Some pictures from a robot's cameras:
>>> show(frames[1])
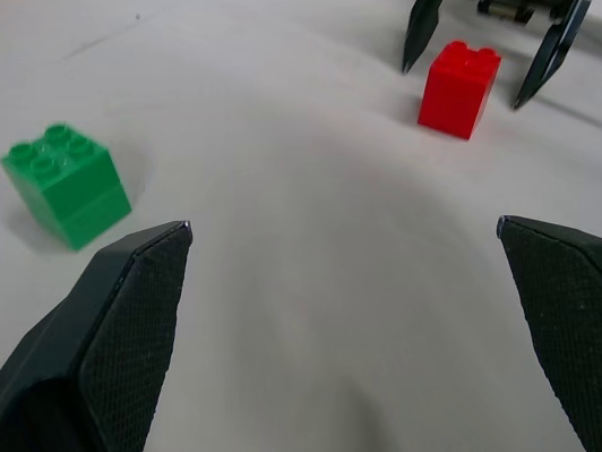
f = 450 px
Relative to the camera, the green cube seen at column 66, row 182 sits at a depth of 17.4cm.
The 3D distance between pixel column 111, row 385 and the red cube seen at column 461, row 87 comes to 21.5cm.
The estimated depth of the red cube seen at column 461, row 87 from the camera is 22.5cm.
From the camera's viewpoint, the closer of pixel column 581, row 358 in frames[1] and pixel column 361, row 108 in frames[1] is pixel column 581, row 358 in frames[1].
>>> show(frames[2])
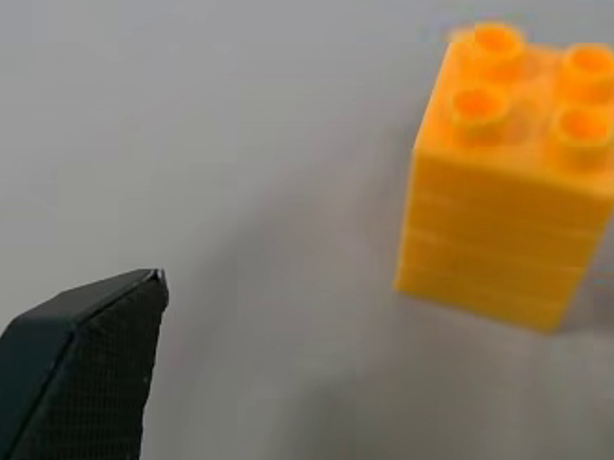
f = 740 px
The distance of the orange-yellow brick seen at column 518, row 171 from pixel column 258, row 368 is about 5.8cm.
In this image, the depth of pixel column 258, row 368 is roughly 13.3cm.
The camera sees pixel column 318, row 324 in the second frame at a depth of 14.0cm.
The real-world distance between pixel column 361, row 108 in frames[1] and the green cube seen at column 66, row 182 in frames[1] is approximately 16.8cm.
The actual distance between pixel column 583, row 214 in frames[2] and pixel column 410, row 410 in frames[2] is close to 4.5cm.
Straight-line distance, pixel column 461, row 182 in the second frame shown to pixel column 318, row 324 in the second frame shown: 4.1cm.
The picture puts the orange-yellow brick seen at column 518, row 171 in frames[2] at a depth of 11.2cm.
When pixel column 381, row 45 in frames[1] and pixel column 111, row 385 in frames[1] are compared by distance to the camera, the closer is pixel column 111, row 385 in frames[1].
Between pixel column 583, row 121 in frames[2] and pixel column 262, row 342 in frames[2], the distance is 6.8cm.
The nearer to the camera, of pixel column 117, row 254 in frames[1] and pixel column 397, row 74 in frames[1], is pixel column 117, row 254 in frames[1].
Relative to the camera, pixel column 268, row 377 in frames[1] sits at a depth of 15.6cm.
